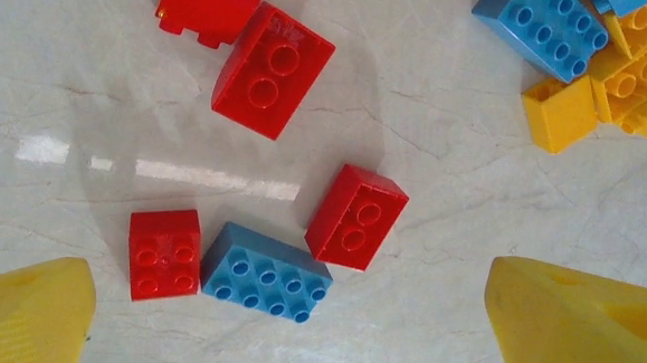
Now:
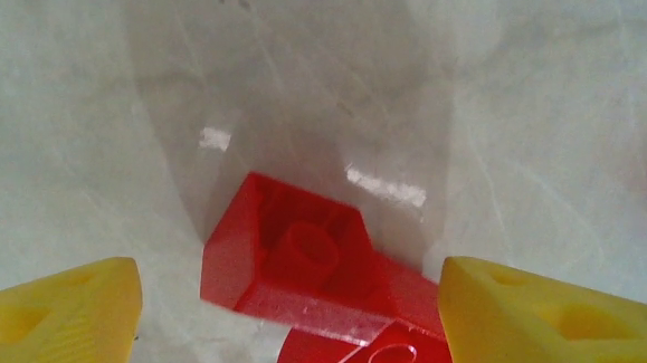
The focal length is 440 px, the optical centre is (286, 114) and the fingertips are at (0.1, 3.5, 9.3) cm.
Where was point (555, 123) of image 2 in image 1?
out of view
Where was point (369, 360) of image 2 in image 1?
[268, 59]
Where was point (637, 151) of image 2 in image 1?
out of view
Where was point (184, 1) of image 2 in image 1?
out of view
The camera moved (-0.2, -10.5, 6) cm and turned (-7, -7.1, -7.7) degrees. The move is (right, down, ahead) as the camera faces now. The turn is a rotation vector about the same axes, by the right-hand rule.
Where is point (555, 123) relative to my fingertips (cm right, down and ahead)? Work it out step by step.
Same point in image 1: out of view, so can't triangulate
Depth by eye ≈ 10.6 cm
Right of the camera = (x - centre x) * depth / focal length = (555 - 286) * 10.6 / 440 = 6.5 cm
Down from the camera = (y - centre y) * depth / focal length = (123 - 114) * 10.6 / 440 = 0.2 cm
From the fingertips = (right, down, depth) - fingertips = (6.5, 0.2, 10.6) - (0.1, 3.5, 9.3) = (6.4, -3.3, 1.3) cm
Between the fingers? no
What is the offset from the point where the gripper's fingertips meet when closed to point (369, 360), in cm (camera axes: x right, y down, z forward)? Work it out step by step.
Same point in image 1: (268, 59)
Lens distortion: small
Corrected for the turn = (268, 59) rotated by (7, 7.1, 7.7) degrees = (334, 5)
Shift in y = 5 - 360 = -355 px
Pixels from centre = 5 - 114 = -109 px
Depth = (focal length * move down - pixels from centre * move ahead) / shift = (440 * (-10.5) - (-109) * 6) / (-355) = (-4620 - (-654)) / (-355) = -3966 / (-355) = 11.2 cm
Right of the camera = (x - centre x) * depth / focal length = (369 - 286) * 11.2 / 440 = 2.1 cm
Down from the camera = (y - centre y) * depth / focal length = (360 - 114) * 11.2 / 440 = 6.3 cm
From the fingertips = (right, down, depth) - fingertips = (2.1, 6.3, 11.2) - (0.1, 3.5, 9.3) = (2.0, 2.8, 1.9) cm
Between the fingers? no
